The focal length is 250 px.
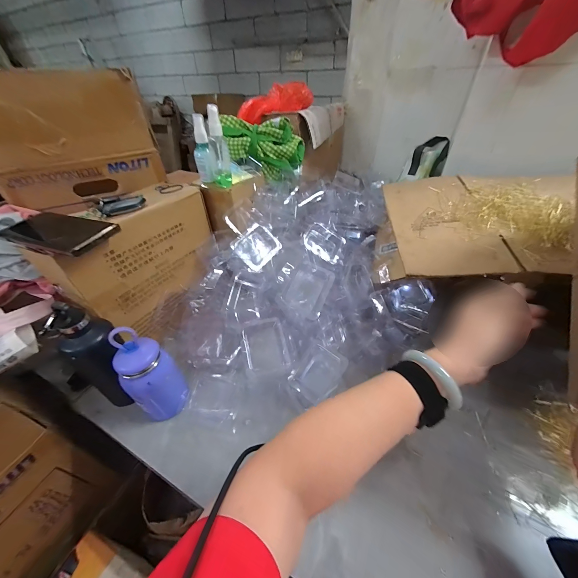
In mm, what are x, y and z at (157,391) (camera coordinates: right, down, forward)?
(-209, 163, 391)

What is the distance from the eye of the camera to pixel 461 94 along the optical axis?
70.8cm

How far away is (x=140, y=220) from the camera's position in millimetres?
429

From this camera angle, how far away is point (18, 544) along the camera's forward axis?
1.455ft

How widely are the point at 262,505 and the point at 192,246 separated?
487 mm

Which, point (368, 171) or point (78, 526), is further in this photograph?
point (368, 171)

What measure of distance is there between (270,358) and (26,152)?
0.626 meters

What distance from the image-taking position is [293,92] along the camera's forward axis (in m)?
0.669

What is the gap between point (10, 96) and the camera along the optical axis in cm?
43.3

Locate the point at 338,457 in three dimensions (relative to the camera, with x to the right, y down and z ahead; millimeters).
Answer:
(43, 147, 215)

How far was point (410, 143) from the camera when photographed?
83.0 centimetres

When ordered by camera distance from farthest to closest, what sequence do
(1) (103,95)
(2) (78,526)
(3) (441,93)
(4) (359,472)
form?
(3) (441,93)
(1) (103,95)
(2) (78,526)
(4) (359,472)

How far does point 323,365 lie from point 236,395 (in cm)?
16.8

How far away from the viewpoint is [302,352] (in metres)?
0.468

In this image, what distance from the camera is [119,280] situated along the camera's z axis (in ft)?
1.412

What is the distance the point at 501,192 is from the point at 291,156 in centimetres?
47.1

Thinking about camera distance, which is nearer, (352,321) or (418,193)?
(352,321)

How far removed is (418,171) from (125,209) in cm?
80.8

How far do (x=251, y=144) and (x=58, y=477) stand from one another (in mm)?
797

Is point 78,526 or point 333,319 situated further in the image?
point 78,526

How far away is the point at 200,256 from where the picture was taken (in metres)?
0.568

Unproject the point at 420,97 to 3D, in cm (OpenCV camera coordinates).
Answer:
(40.5, -59.1, 76.2)

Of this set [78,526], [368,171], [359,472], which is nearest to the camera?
[359,472]
